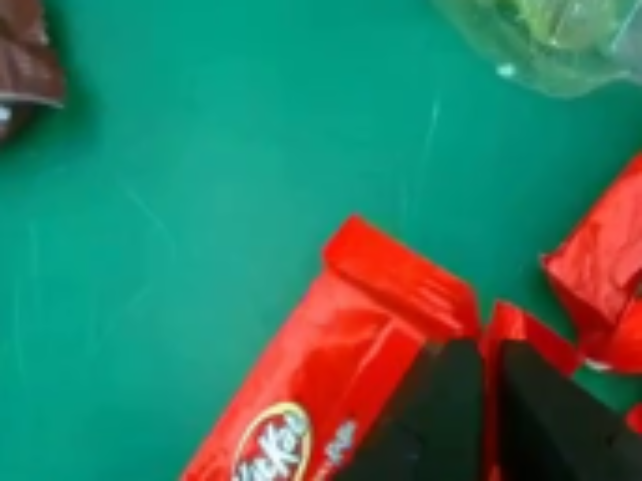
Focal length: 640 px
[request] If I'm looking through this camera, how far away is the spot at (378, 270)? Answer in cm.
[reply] 12.0
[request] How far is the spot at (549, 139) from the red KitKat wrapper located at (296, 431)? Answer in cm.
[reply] 7.8
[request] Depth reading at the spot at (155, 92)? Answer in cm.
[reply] 13.6
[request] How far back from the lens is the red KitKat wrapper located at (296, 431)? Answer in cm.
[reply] 11.1
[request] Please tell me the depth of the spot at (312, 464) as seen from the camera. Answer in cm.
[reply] 11.0
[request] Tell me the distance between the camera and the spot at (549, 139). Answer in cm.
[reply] 12.9
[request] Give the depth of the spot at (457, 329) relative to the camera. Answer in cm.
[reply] 11.5
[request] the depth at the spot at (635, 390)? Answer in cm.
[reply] 11.7
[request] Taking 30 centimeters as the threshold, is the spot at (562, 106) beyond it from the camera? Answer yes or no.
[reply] no
